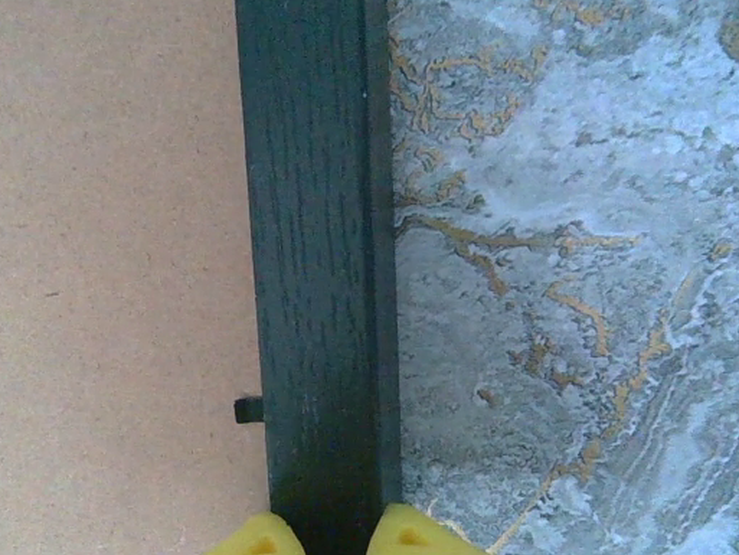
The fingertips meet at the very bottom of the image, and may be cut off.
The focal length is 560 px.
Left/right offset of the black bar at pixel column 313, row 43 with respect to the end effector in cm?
0.3 cm to the left.

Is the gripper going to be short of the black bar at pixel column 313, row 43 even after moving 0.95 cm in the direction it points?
Yes.

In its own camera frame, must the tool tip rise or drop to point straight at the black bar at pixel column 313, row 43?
Up.

